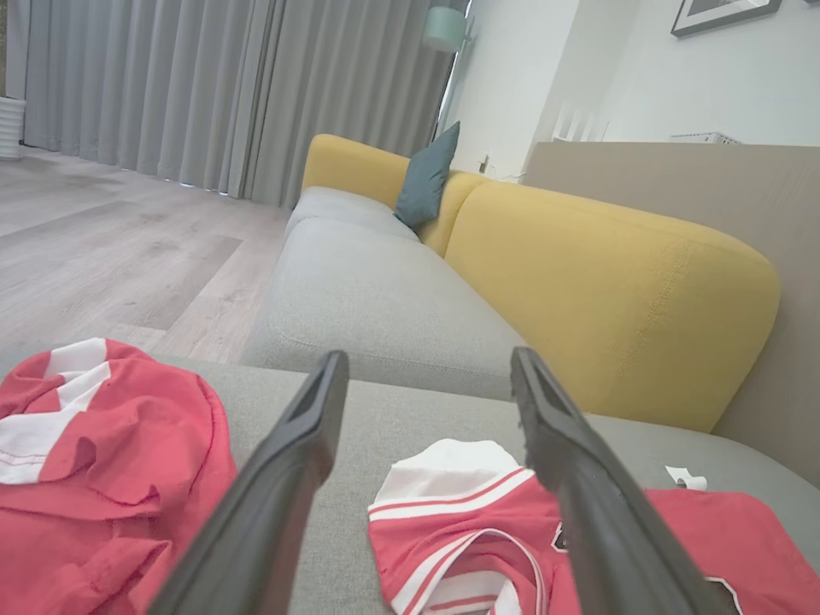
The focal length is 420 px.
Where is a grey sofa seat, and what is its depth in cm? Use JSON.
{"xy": [367, 297], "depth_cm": 79.9}
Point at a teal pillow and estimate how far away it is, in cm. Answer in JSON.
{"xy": [428, 169], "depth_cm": 192.2}
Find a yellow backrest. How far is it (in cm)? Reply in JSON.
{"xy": [636, 295], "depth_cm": 71.5}
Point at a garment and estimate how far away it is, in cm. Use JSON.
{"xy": [94, 475], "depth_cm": 22.3}
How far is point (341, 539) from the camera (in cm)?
27.5
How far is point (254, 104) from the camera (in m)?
3.170
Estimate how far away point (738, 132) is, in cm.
120.1
